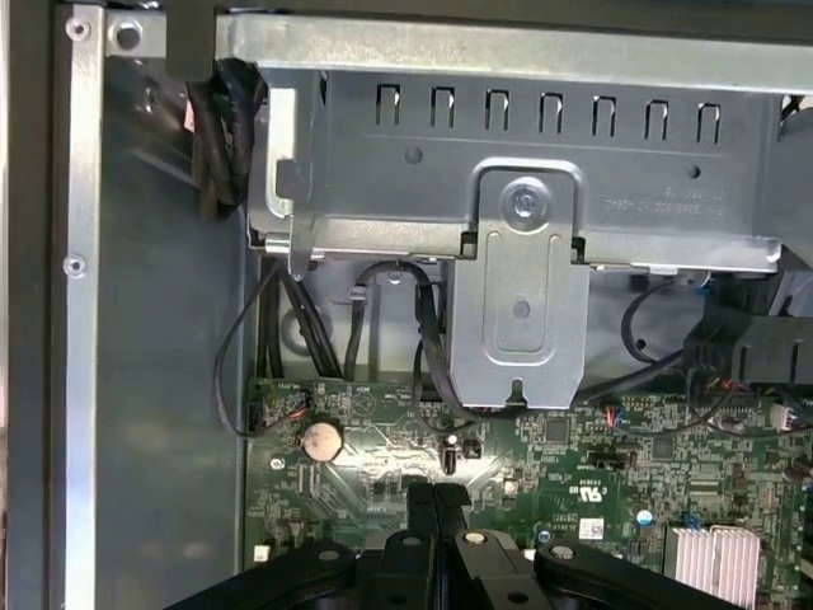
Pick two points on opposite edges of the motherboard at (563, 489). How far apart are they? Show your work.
Actual size ~ 30.5 cm
Endpoints: (247, 463), (804, 509)
Apparent size = sqrt((804 - 247)**2 + (509 - 463)**2) = 559 px
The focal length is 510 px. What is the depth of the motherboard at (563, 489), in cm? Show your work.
Depth = focal length * actual size / apparent size = 510 * 30.5 / 559 = 27.8 cm
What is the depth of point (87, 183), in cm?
10.8
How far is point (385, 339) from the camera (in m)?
0.279
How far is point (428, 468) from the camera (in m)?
0.268
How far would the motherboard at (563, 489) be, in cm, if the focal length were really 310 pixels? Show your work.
Depth = focal length * actual size / apparent size = 310 * 30.5 / 559 = 16.9 cm
